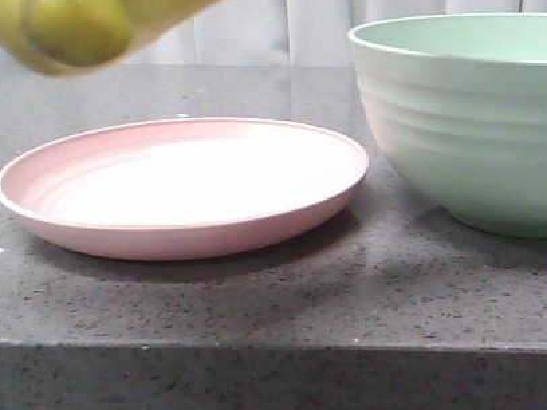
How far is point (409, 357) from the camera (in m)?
0.251
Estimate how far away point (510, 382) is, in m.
0.255
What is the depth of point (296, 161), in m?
0.441
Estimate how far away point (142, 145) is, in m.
0.443
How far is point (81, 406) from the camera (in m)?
0.264
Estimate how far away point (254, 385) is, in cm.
25.8
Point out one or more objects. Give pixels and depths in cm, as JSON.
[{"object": "green ribbed bowl", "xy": [516, 123], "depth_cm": 26.7}, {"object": "pink plate", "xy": [94, 190], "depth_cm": 40.0}]
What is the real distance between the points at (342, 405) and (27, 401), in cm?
12.6
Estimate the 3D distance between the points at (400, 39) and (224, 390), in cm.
24.7
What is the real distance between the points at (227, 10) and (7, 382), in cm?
65.6
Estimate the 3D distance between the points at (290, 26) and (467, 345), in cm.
66.2
